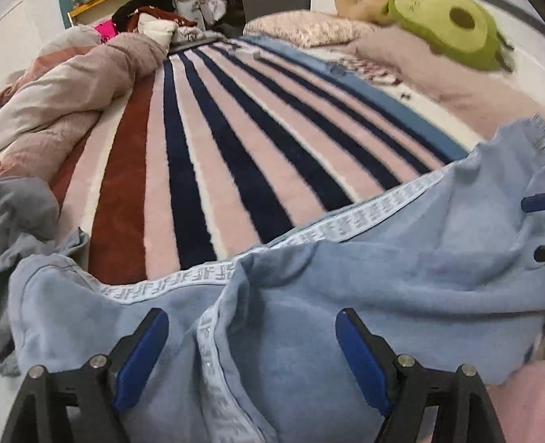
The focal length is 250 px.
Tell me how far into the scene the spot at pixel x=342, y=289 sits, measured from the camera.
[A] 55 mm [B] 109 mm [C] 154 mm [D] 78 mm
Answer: C
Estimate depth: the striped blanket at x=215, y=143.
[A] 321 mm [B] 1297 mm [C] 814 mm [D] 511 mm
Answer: A
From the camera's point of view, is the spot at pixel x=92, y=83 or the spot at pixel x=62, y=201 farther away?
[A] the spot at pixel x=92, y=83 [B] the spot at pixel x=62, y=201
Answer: A
